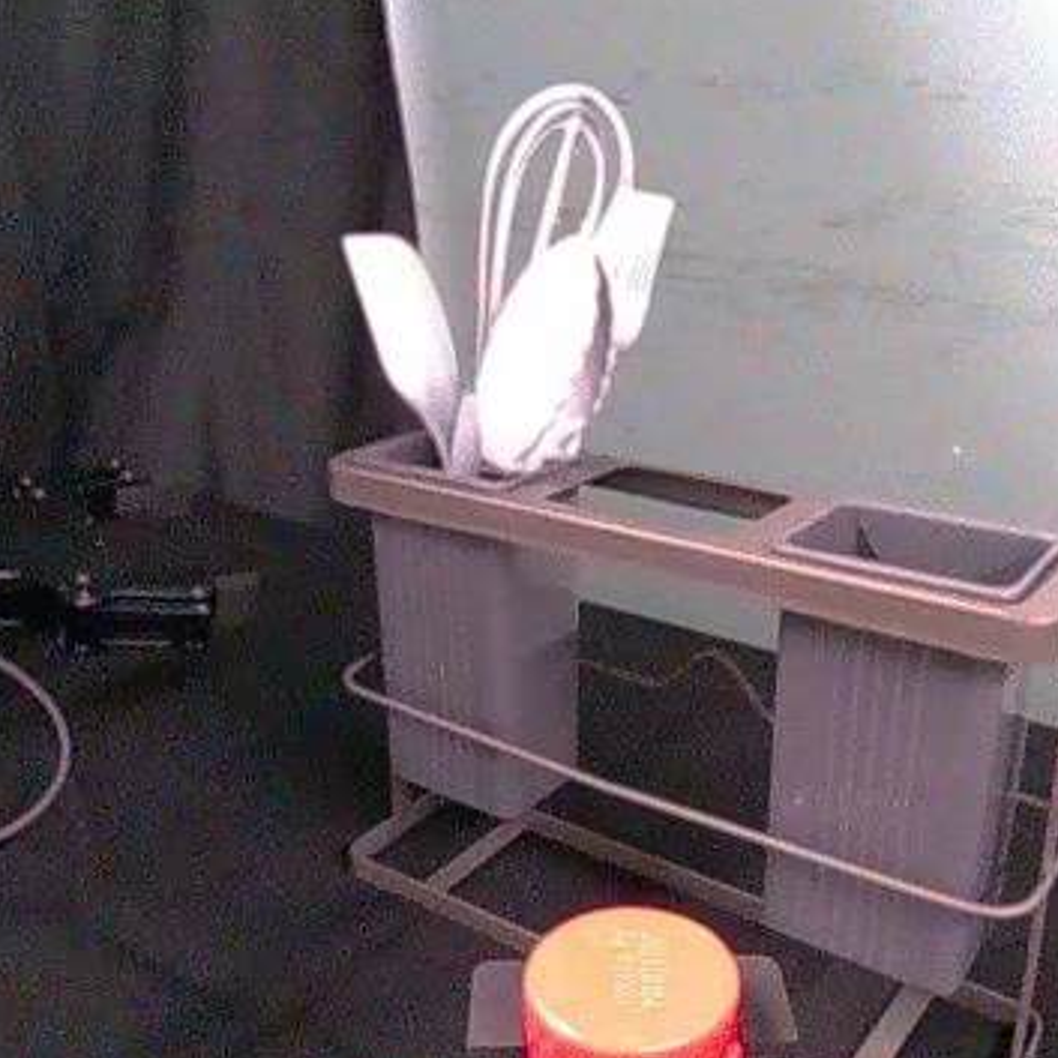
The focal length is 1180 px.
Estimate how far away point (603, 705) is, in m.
0.573
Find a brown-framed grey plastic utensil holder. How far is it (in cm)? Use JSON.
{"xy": [915, 612], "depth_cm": 28.0}
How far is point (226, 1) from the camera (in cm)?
90.3
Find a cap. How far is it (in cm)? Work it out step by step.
Location: (627, 987)
Edge pixels: (526, 1049), (741, 1049)
Size in pixels = 741 − 526 = 215 px
Real size ≈ 2.5 cm
Distance from the camera = focal length × real size / size in pixels = 1180 × 2.5 / 215 = 13.7 cm
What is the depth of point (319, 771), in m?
0.514
